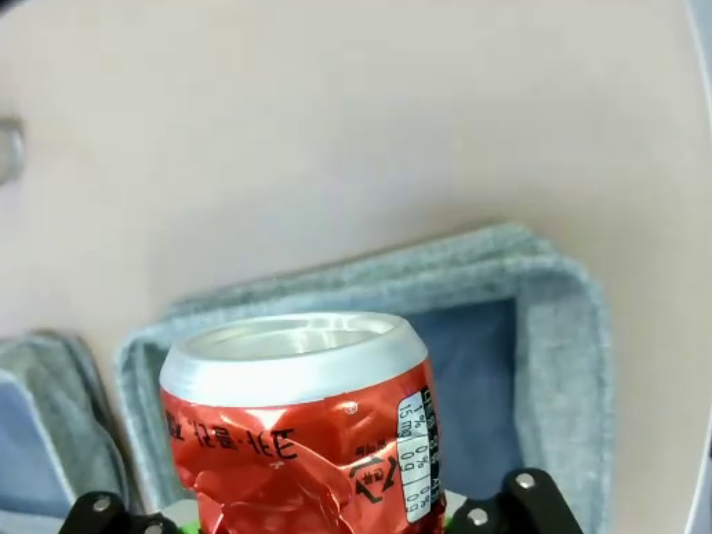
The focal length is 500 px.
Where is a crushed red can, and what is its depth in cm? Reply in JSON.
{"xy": [302, 422], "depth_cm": 8.4}
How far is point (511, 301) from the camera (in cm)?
28.8
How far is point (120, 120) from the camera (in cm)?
32.5
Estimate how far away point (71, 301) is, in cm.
38.1
